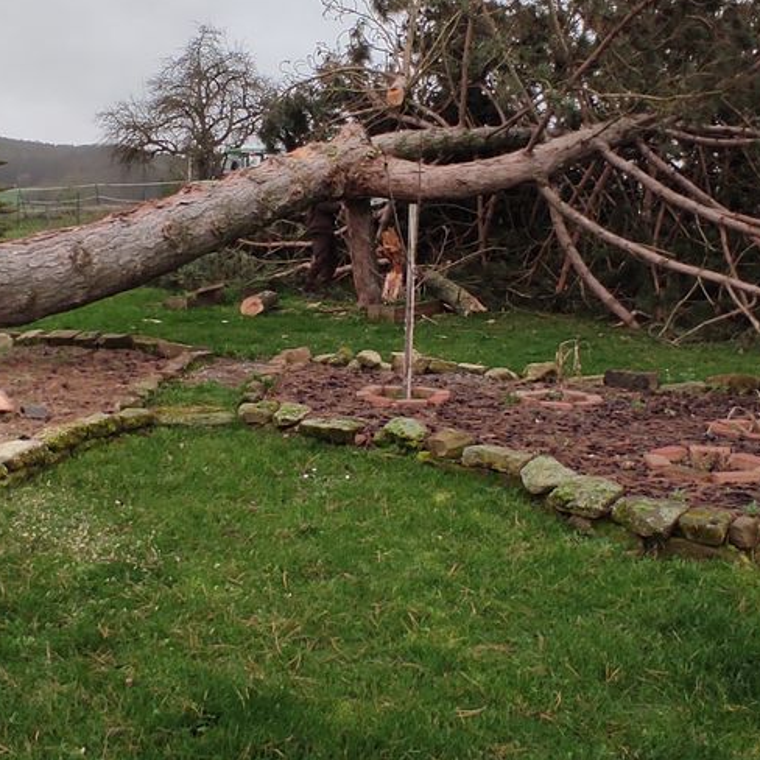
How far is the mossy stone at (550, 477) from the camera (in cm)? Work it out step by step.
Opposite edges: (524, 490), (562, 464)
Actual size ≈ 19.1 cm
Size in the image = √((562 − 524)² + (490 − 464)²) = 46 px
Focal length ≈ 860 px
Depth = focal length × actual size ÷ size in the image = 860 × 19.1 ÷ 46 = 357.1 cm
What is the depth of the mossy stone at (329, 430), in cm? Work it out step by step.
Opposite edges: (295, 429), (361, 430)
Actual size ≈ 33.5 cm
Size in the image = √((361 − 295)² + (430 − 429)²) = 66 px
Depth = focal length × actual size ÷ size in the image = 860 × 33.5 ÷ 66 = 436.5 cm
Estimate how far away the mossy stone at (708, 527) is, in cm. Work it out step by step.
Opposite edges: (676, 527), (729, 527)
Actual size ≈ 18.6 cm
Size in the image = 729 − 676 = 53 px
Depth = focal length × actual size ÷ size in the image = 860 × 18.6 ÷ 53 = 301.8 cm
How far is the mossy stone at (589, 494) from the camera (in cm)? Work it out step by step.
Opposite edges: (552, 489), (616, 502)
Actual size ≈ 25.1 cm
Size in the image = √((616 − 552)² + (502 − 489)²) = 65 px
Depth = focal length × actual size ÷ size in the image = 860 × 25.1 ÷ 65 = 332.1 cm
